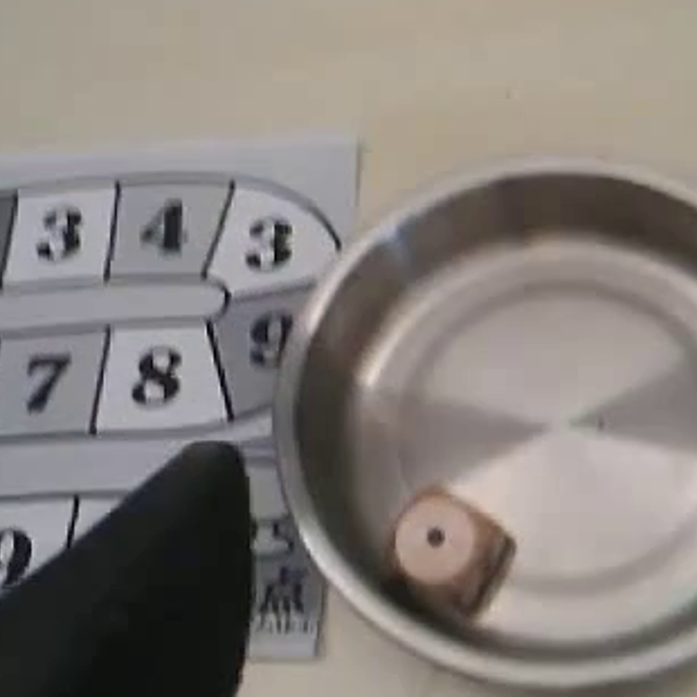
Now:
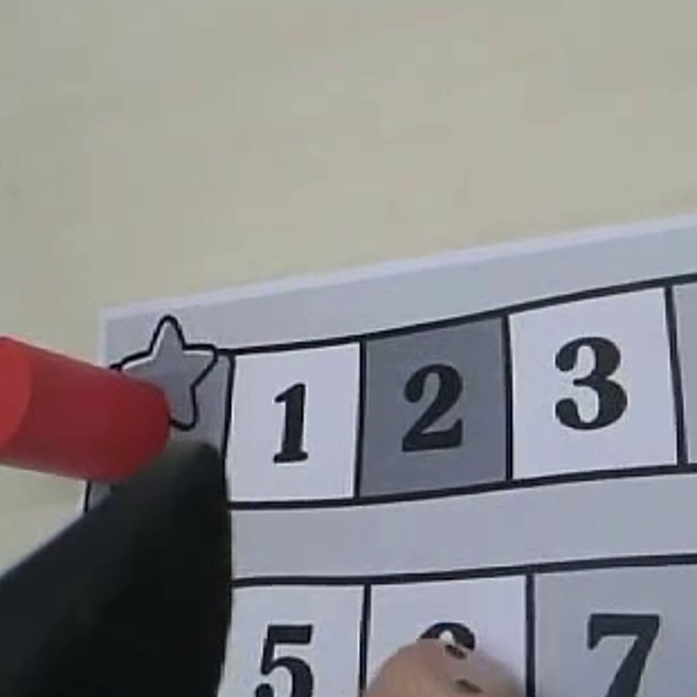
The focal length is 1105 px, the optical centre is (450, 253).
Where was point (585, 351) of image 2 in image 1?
[62, 215]
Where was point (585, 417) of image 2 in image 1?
[54, 252]
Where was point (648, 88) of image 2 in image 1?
[133, 74]
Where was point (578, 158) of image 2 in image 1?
[83, 108]
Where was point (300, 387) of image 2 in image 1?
out of view
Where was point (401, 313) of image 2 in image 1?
out of view
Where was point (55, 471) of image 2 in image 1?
out of view
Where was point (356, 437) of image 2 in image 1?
out of view
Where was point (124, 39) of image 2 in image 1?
out of view
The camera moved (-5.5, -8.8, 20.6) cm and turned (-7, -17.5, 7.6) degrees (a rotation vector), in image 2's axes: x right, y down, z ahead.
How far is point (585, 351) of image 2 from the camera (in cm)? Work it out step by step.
Match in image 1: (62, 215)
Lens distortion: small
Corrected for the turn = (62, 215) rotated by (7, 17.5, -7.6) degrees = (402, 112)
Disparity in y = 112 - 351 = -239 px
Pixels from centre = 112 - 253 = -141 px
Depth = (focal length * move down - pixels from centre * move ahead) / disparity = (1105 * (-8.8) - (-141) * 20.6) / (-239) = (-9724 - (-2904.6)) / (-239) = -6819.4 / (-239) = 28.5 cm
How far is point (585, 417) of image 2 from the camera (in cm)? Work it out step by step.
Match in image 1: (54, 252)
Lens distortion: small
Corrected for the turn = (54, 252) rotated by (7, 17.5, -7.6) degrees = (400, 148)
Disparity in y = 148 - 417 = -269 px
Pixels from centre = 148 - 253 = -105 px
Depth = (focal length * move down - pixels from centre * move ahead) / disparity = (1105 * (-8.8) - (-105) * 20.6) / (-269) = (-9724 - (-2163)) / (-269) = -7561 / (-269) = 28.1 cm
